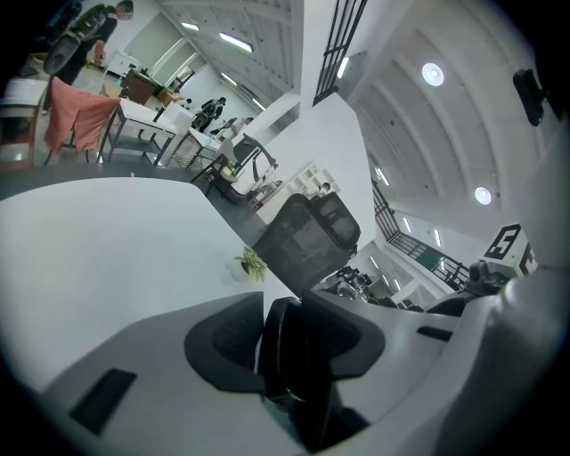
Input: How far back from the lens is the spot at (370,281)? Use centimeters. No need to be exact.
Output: It's about 620 cm away.
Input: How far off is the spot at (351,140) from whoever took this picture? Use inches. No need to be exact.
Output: It's about 115 in away.
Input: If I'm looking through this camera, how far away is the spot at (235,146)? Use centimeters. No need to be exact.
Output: The camera is 198 cm from the spot at (235,146).
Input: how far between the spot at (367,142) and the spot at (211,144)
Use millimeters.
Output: 7160 mm or so.
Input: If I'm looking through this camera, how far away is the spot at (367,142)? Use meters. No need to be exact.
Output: The camera is 5.54 m from the spot at (367,142).
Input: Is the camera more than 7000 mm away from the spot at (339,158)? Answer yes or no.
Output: no
